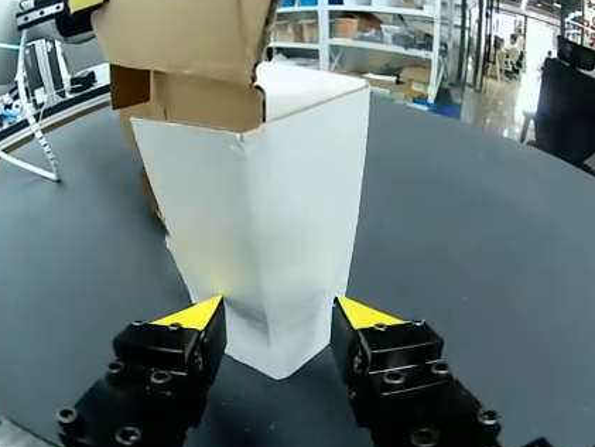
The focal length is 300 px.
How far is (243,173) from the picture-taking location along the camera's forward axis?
61mm

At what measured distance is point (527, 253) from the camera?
0.201m

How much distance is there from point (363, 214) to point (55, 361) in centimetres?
26.3

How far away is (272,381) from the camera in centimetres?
14.0

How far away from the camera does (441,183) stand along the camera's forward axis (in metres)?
0.291

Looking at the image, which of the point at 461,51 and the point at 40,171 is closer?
the point at 40,171

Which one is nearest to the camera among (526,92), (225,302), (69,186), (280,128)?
(280,128)

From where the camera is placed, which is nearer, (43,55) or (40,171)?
(40,171)

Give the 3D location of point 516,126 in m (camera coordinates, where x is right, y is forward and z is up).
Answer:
(2.509, 2.566, 1.014)

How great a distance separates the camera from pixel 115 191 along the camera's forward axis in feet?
0.936

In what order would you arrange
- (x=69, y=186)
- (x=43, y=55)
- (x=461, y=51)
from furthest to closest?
(x=461, y=51) > (x=43, y=55) > (x=69, y=186)

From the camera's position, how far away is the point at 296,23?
269.2 centimetres

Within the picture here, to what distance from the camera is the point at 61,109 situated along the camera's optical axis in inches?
36.69

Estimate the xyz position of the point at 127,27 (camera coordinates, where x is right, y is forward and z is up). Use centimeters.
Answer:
(-7.6, 9.6, 8.6)

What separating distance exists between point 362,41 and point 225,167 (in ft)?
9.463

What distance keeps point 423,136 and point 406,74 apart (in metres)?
2.443

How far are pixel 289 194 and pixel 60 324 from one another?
0.650ft

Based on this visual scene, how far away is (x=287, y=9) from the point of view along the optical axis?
2585 mm

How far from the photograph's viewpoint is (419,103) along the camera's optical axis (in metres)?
2.195

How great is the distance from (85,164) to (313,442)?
1.424 feet

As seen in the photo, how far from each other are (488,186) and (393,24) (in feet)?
8.660

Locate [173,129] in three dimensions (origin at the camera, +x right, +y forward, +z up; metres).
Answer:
(-0.032, 0.069, 0.024)
